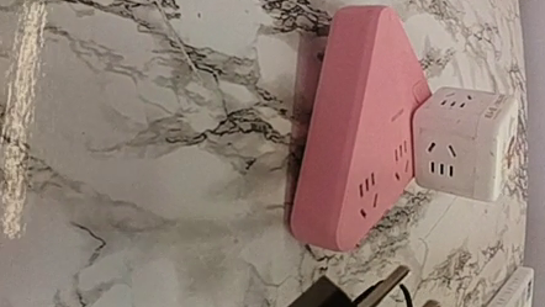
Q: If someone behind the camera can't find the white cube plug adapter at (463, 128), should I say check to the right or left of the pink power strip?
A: Right
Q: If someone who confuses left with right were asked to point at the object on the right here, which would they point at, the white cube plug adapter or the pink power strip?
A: The pink power strip
